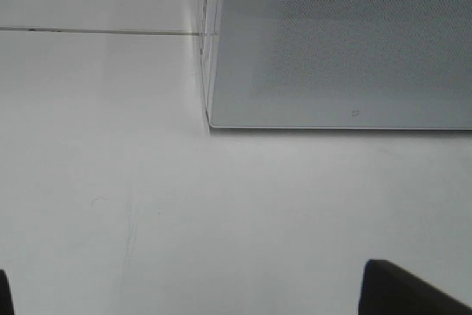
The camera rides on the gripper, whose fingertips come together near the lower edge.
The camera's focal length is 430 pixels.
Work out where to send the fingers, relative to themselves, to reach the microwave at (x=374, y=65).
Right: 21 centimetres; up: 3 centimetres; forward: 39 centimetres
